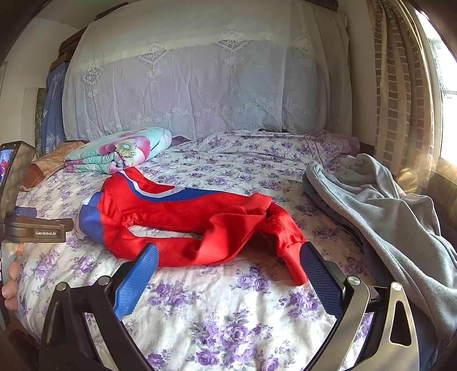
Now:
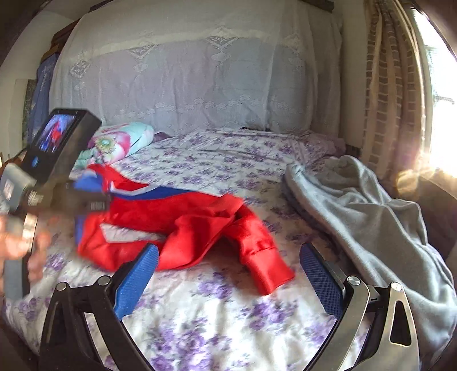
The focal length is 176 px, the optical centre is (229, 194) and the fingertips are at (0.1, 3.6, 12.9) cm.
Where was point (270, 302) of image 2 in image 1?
[304, 292]
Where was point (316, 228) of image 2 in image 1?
[339, 223]
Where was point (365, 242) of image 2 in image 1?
[385, 235]
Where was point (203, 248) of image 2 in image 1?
[238, 244]
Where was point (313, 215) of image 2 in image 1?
[337, 210]
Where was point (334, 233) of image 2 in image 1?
[357, 226]
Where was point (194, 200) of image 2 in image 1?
[222, 200]
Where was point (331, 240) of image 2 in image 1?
[354, 233]
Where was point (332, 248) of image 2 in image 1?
[355, 241]
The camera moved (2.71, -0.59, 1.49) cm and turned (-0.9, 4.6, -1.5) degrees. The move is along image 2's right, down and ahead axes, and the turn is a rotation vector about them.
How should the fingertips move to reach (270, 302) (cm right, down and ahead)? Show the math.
In image 1: (304, 292)
Lens distortion: too large to triangulate
Estimated depth ≈ 17.3 cm
Right of the camera ≈ 4.8 cm
Down from the camera ≈ 12.7 cm
From the fingertips = (right, down, depth) - fingertips = (4.8, 12.7, 17.3) - (0.1, 3.6, 12.9) = (4.7, 9.1, 4.4) cm
Between the fingers? no
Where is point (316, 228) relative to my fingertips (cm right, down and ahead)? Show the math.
In image 1: (339, 223)
Lens distortion: too large to triangulate
Estimated depth ≈ 30.3 cm
Right of the camera ≈ 16.6 cm
Down from the camera ≈ 6.5 cm
From the fingertips = (right, down, depth) - fingertips = (16.6, 6.5, 30.3) - (0.1, 3.6, 12.9) = (16.5, 2.9, 17.4) cm
Between the fingers? no
